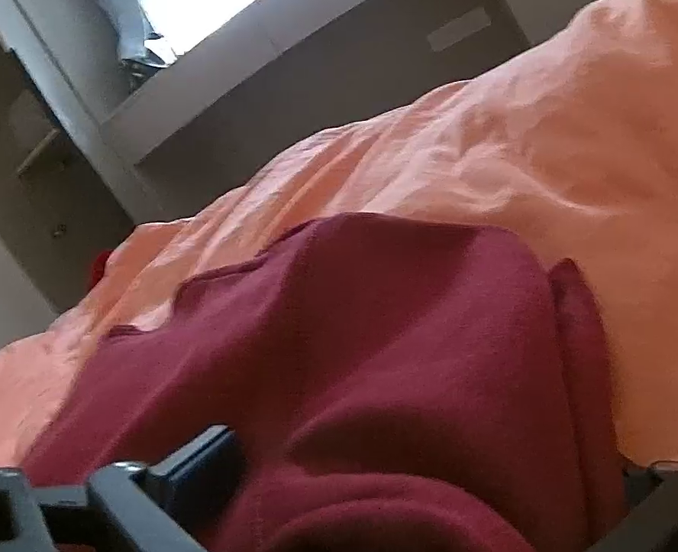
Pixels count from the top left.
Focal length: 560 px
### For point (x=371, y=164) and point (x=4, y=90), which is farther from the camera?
point (x=4, y=90)

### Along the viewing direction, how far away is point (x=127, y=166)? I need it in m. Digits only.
1.9

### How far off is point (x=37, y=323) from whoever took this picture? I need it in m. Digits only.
1.9

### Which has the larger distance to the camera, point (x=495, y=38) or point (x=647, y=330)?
point (x=495, y=38)

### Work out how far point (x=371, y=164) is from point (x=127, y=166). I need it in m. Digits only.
1.7

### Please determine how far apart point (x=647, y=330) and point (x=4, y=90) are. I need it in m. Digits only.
2.7

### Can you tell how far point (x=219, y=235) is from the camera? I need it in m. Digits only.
0.6

